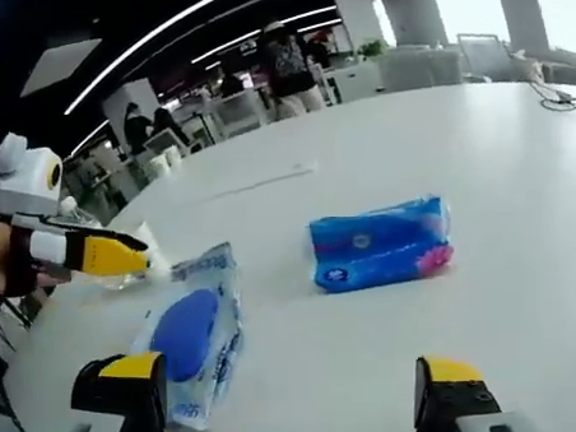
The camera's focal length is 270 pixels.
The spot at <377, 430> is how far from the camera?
Roughly 0.4 ft
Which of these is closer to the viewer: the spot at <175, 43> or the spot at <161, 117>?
The spot at <161, 117>
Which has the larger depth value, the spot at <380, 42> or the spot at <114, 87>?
The spot at <114, 87>
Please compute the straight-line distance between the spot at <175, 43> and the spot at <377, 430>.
Roughly 19.7 ft
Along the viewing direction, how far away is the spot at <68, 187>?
Roughly 13.4 ft
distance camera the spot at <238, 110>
Roughly 8.8 ft
